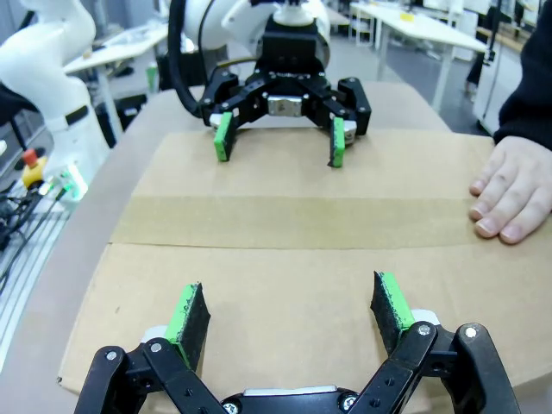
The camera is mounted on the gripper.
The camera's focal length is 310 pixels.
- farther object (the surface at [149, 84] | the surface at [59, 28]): The surface at [149, 84]
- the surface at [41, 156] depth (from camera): 2.1 m
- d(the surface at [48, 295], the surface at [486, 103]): 2.9 m
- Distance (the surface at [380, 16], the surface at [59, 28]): 1.8 m
